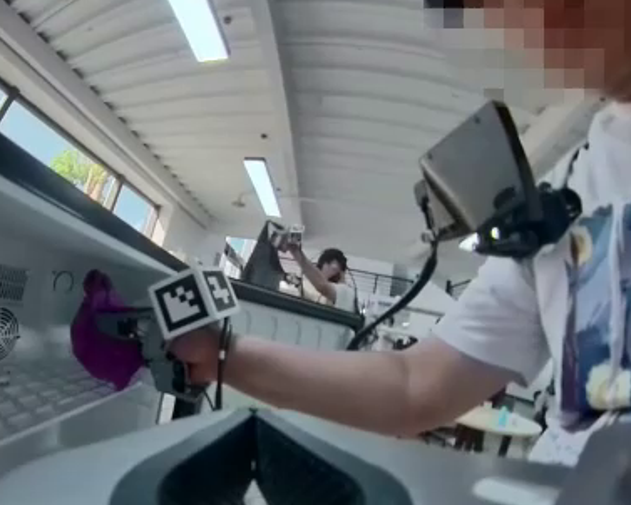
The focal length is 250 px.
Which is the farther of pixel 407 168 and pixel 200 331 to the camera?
pixel 407 168

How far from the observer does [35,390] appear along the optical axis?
0.478 feet

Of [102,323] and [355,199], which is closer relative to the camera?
[102,323]

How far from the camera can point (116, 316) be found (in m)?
0.237

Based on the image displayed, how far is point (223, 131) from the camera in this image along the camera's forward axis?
2.246 meters

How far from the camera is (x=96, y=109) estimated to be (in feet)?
5.482

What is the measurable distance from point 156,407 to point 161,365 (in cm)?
15.3

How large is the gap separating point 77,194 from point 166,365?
0.208m

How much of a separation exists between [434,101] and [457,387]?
1980 millimetres

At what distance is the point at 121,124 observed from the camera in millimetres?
2029

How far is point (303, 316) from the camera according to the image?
0.479m

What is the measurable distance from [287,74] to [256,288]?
163.1 cm

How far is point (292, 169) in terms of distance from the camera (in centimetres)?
244.0

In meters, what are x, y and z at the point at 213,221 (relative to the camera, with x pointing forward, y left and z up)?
(4.117, 1.727, 0.574)

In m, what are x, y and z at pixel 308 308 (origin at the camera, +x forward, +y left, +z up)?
(0.486, 0.011, -0.108)

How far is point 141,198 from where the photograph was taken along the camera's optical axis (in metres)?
2.963

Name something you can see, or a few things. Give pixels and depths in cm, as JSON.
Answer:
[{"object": "cloth", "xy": [106, 341], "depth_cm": 23.3}]

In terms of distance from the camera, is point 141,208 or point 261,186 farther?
point 141,208
